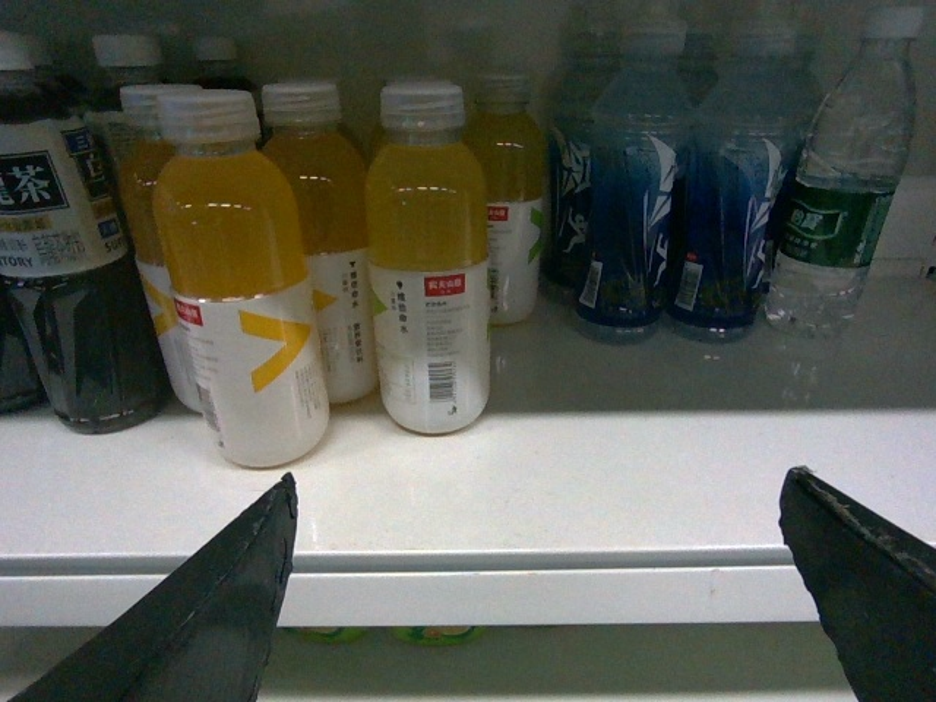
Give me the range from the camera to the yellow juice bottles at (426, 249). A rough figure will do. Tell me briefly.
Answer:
The depth is 12 inches.
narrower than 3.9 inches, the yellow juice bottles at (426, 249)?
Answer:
Yep
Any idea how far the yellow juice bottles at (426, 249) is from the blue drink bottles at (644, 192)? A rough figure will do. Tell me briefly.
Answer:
About 7 inches apart.
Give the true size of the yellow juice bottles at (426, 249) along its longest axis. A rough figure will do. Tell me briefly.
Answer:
About 7 inches.
